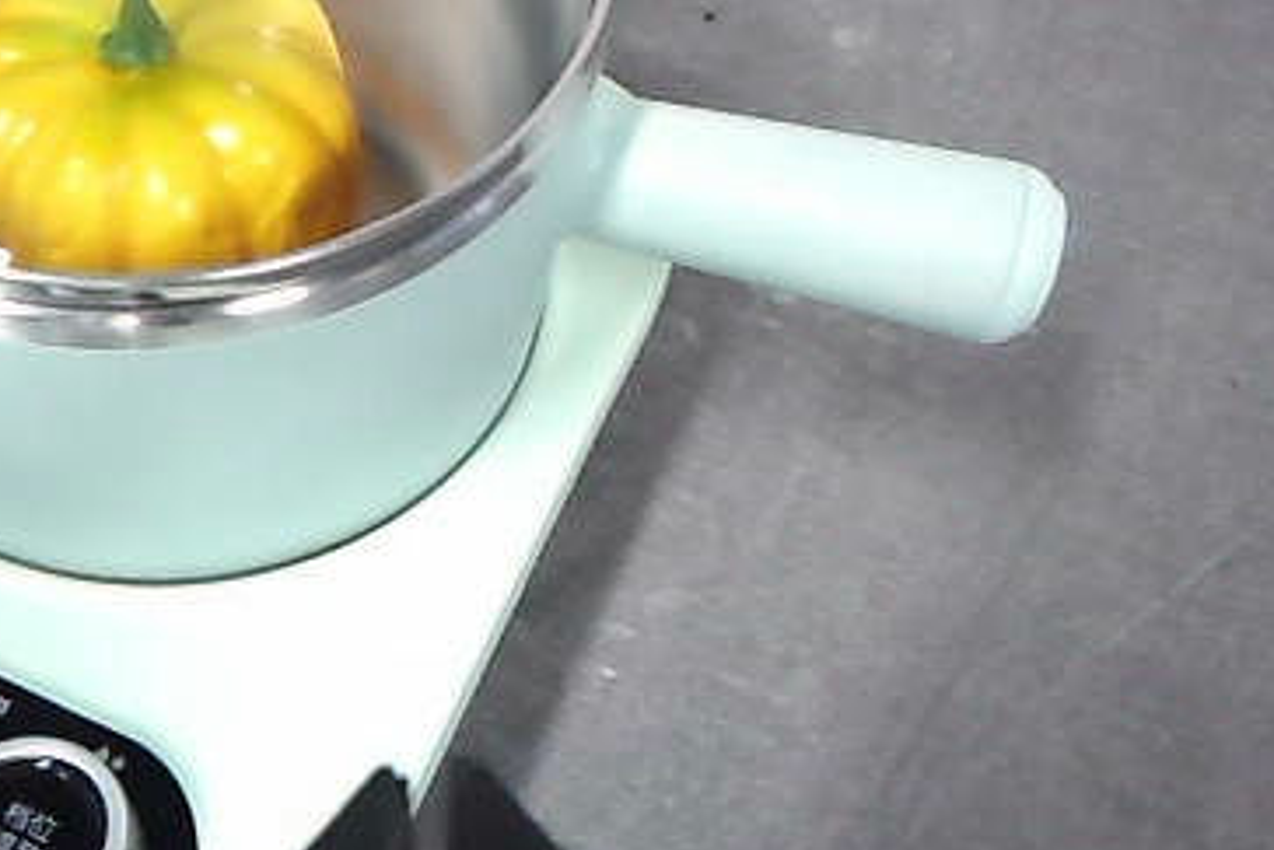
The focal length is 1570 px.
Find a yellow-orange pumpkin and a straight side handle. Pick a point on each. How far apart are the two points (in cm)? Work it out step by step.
Yellow-orange pumpkin: at (152, 103), depth ≈ 28.7 cm
Straight side handle: at (834, 208), depth ≈ 27.0 cm
Difference across the image ≈ 12.1 cm
Depth difference = 28.7 − 27.0 = 1.7 cm
Distance = √(difference across the image² + depth difference²) = √(12.1² + 1.7²) = 12.2 cm
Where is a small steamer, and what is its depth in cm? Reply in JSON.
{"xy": [183, 397], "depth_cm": 24.4}
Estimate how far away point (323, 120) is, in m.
0.295
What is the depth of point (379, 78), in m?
0.312
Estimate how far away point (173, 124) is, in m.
0.285
